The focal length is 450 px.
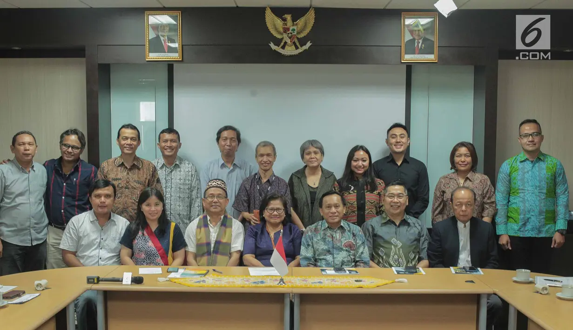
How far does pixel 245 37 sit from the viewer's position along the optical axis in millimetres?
4328

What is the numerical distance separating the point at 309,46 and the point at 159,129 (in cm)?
175

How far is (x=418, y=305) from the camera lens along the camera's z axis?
254 centimetres

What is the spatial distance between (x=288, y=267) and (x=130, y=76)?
2794 mm

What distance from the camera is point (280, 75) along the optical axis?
15.2 feet

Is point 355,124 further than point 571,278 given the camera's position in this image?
Yes

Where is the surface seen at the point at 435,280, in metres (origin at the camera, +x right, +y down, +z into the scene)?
(0.88, 0.68, 2.65)

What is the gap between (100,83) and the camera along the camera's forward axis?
4.42 meters

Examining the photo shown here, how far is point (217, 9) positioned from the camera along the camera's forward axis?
14.2 feet

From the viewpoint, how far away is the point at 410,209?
3955mm

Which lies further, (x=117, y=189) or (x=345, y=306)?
(x=117, y=189)

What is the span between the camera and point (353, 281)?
2.61 m

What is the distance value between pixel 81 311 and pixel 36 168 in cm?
150

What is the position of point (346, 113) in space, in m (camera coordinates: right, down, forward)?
(0.61, -0.53, 4.64)

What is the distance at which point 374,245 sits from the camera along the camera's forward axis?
3305 millimetres

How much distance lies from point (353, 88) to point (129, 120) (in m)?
2.33

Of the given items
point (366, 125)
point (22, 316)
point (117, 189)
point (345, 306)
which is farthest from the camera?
point (366, 125)

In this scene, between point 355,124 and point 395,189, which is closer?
point 395,189

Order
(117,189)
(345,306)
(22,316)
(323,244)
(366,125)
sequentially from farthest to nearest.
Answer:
(366,125) > (117,189) > (323,244) > (345,306) > (22,316)

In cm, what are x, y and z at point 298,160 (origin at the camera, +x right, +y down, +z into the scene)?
(12, -5, 470)

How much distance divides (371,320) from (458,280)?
1.88 feet

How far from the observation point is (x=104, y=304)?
8.43 feet

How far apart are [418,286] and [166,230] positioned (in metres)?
1.75
